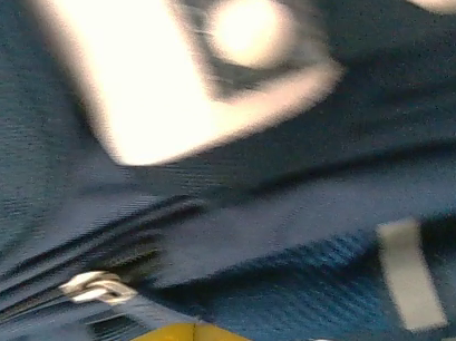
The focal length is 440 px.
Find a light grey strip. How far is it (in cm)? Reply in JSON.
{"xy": [407, 273], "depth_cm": 12.7}
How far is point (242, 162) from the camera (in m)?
0.109
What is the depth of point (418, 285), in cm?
12.7
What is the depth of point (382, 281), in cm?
13.1
